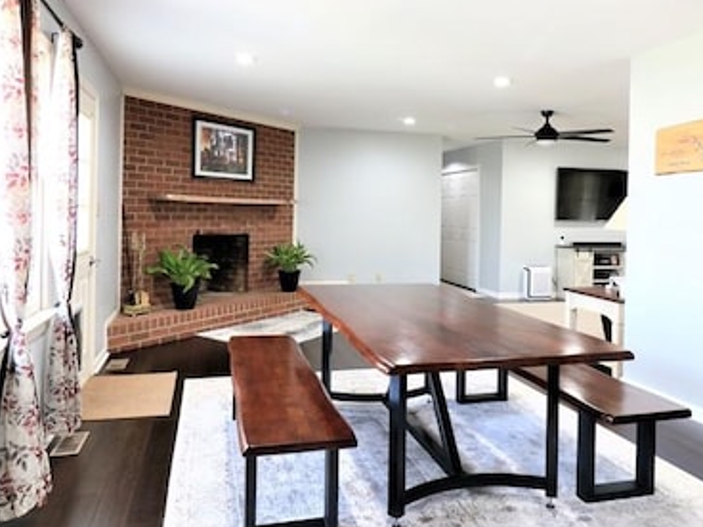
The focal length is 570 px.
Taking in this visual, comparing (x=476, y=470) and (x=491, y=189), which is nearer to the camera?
(x=476, y=470)

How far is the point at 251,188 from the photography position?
21.5 feet

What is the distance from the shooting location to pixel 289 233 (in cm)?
709

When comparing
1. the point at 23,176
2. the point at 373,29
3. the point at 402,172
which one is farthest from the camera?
the point at 402,172

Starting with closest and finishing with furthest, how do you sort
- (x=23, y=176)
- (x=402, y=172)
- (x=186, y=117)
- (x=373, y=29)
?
(x=23, y=176), (x=373, y=29), (x=186, y=117), (x=402, y=172)

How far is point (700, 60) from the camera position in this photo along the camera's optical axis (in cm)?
318

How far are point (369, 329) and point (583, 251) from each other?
6352 millimetres

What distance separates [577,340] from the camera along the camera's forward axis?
92.1 inches

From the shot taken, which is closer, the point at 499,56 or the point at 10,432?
the point at 10,432

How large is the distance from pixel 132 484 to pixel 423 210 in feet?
19.4

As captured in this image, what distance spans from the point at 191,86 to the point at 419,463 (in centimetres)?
380

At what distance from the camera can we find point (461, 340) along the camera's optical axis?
2.29 m

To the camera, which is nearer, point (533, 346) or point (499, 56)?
point (533, 346)

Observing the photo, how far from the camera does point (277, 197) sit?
6.92 metres

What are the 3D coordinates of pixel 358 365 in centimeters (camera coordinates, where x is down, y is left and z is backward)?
(77, -5, -441)

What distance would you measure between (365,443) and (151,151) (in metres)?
3.76

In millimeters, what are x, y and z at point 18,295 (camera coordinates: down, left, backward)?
(110, 1221, -2095)

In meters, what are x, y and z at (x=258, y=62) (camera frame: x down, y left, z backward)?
(-1.48, 0.68, -4.04)

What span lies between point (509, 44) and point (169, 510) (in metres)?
3.13

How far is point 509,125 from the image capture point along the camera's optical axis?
6.55 m

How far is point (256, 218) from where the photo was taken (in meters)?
6.68

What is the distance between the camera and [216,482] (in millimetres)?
2523

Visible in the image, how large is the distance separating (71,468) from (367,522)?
1384mm
